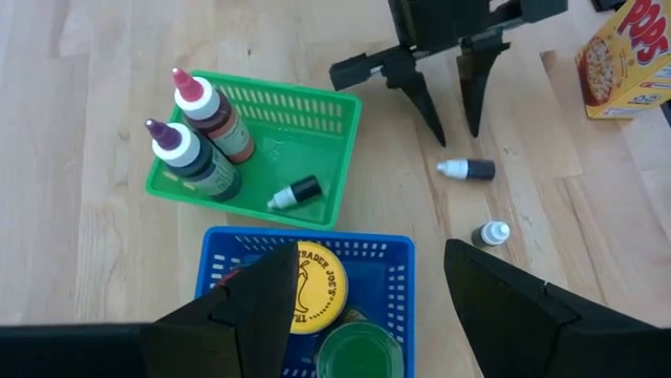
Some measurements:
<question>If this photo were printed and then turned round through a full circle, which side would the white cap near [495, 232] be on, right or left?</question>
<answer>Right</answer>
<question>If the white cap near [495, 232] is towed to the left on screen, is it being pulled toward the yellow-lidded jar near [322, 276]?</question>
<answer>Yes</answer>
